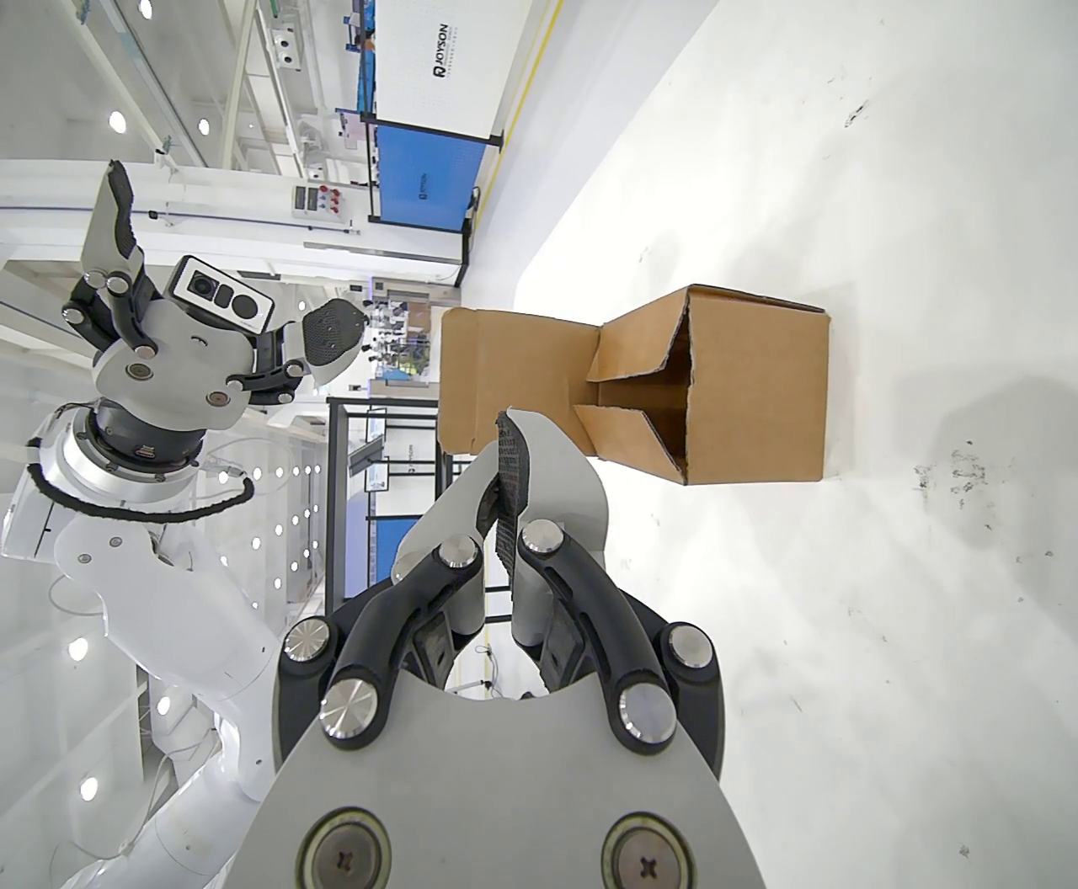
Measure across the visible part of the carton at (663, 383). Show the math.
True size: about 20.0 cm
Endpoints: (440, 376), (826, 389)
Size in the image = sqrt((826 - 440)^2 + (389 - 376)^2) = 386 px
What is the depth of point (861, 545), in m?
0.17
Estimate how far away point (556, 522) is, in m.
0.10
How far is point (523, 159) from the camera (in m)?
2.68
